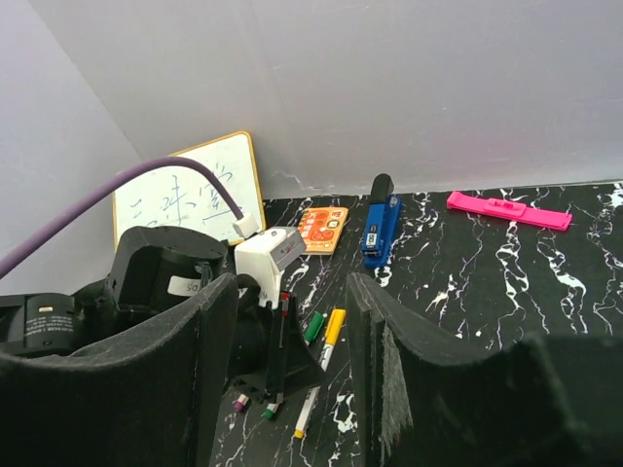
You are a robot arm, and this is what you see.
Q: What is the distance between the camera and the pen @ 334,318 in centimeters?
A: 48.1 centimeters
Q: Could you tell me how far to the left or right the pen @ 334,318 is from the fingers in centimeters?
A: 3.8 centimeters to the right
